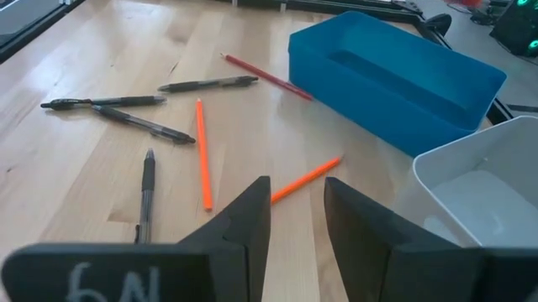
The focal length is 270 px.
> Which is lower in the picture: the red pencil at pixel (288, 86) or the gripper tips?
the gripper tips
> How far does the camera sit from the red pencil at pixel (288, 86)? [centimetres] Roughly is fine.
41 centimeters
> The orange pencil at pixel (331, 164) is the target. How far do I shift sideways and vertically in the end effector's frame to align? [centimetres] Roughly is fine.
right by 6 centimeters; down by 7 centimeters
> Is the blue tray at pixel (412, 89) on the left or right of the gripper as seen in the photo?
right
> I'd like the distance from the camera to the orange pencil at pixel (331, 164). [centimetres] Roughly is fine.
31 centimeters
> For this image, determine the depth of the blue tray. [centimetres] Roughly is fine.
44 centimeters
